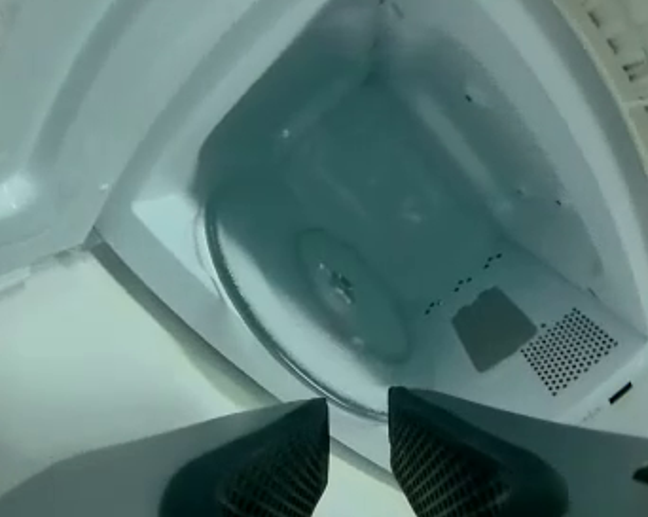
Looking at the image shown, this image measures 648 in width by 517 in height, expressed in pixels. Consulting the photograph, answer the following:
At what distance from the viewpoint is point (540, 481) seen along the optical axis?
3.8 cm

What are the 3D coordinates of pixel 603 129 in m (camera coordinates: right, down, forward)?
(0.126, -0.061, 0.089)

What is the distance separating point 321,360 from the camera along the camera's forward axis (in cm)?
17.4

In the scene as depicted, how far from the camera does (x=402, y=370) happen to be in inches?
9.97

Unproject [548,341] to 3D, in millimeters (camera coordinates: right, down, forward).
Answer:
(193, 74, 199)

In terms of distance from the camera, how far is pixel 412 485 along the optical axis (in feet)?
0.29

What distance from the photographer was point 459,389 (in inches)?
9.59

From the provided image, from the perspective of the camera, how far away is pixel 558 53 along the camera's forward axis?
0.272 feet

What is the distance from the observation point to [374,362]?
0.742 feet

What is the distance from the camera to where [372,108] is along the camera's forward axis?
1.070 ft
